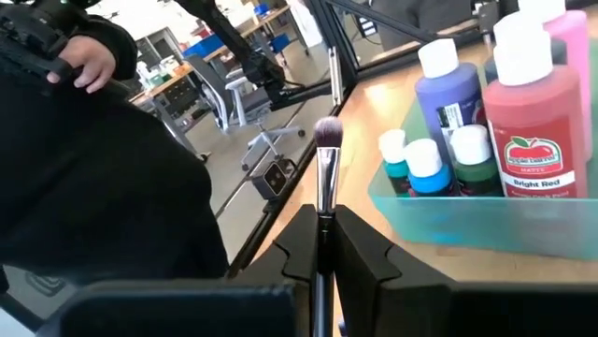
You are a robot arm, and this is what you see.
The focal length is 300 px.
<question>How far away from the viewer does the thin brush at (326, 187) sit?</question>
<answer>The distance between the lens and the thin brush at (326, 187) is 0.10 meters.</answer>
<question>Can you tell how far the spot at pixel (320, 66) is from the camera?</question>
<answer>The image puts the spot at pixel (320, 66) at a depth of 4.57 meters.</answer>
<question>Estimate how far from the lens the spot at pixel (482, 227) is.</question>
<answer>The distance between the camera and the spot at pixel (482, 227) comes out to 0.24 meters.</answer>
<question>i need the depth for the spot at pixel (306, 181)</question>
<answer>The z-distance from the camera to the spot at pixel (306, 181) is 0.51 meters.</answer>
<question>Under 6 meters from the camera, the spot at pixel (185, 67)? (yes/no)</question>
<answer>Yes.</answer>
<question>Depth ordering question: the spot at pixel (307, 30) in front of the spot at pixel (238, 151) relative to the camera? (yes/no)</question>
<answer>No.</answer>
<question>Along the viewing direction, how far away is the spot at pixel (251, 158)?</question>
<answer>The z-distance from the camera to the spot at pixel (251, 158) is 2.97 meters.</answer>
